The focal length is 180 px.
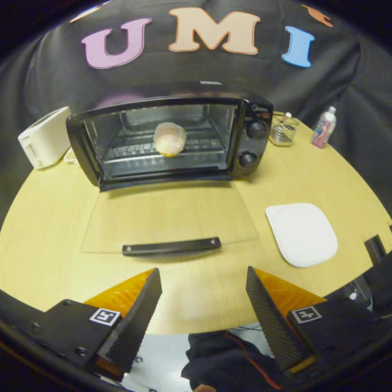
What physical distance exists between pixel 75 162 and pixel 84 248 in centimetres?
34.3

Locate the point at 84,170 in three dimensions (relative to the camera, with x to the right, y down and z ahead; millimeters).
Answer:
(-213, -58, 293)

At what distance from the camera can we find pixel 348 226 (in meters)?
0.284

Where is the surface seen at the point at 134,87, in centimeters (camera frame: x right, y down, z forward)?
(-14.6, -28.7, 31.9)

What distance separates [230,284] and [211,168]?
24.7cm

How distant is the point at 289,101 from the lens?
25.85 inches

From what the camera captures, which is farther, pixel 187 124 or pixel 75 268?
pixel 187 124

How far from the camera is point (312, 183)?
389mm

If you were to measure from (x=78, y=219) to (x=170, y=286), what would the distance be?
237mm

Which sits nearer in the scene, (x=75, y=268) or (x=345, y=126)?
(x=75, y=268)

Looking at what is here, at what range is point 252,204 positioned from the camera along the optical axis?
335mm

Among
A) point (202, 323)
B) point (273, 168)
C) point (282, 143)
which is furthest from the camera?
point (282, 143)

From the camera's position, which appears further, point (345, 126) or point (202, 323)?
point (345, 126)

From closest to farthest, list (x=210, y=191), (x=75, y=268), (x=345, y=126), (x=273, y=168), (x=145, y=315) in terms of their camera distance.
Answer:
(x=145, y=315), (x=75, y=268), (x=210, y=191), (x=273, y=168), (x=345, y=126)

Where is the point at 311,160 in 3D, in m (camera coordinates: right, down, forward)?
(0.371, -0.140, 0.480)

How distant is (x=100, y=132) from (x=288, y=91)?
0.804 meters

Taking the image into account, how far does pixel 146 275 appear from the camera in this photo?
0.127 meters

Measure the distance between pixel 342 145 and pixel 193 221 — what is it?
105.2 centimetres

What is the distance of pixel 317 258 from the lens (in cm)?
23.5

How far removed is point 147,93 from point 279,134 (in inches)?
16.50

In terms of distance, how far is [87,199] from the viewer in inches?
13.46

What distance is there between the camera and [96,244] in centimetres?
26.3

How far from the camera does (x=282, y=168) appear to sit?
16.97 inches
